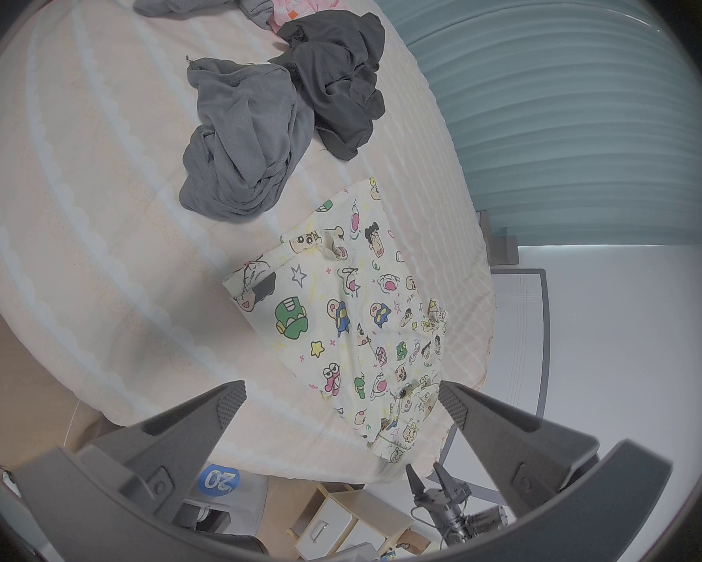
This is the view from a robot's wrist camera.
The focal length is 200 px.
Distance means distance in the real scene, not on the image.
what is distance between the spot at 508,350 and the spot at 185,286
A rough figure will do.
147 cm
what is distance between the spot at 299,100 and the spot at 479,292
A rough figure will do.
102 cm
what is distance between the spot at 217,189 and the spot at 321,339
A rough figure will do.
21 cm
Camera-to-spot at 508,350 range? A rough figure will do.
103 cm
